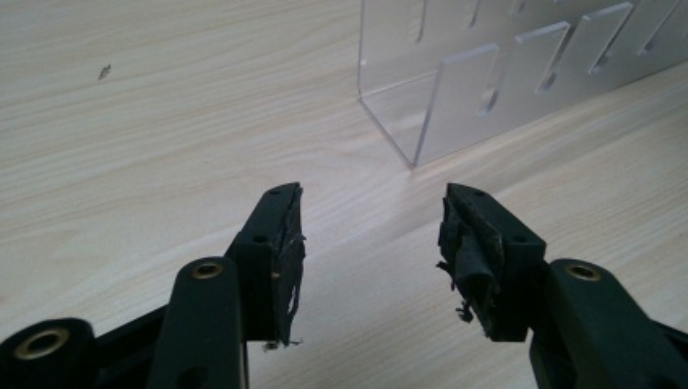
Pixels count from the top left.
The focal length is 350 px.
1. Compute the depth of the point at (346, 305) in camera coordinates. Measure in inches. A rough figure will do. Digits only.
6
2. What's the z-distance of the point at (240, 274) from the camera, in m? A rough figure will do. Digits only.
0.07
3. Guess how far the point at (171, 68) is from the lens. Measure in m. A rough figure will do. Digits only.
0.24
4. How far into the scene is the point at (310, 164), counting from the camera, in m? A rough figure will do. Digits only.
0.19
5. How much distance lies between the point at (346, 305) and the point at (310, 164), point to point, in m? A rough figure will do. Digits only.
0.08
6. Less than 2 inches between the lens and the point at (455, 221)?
No.
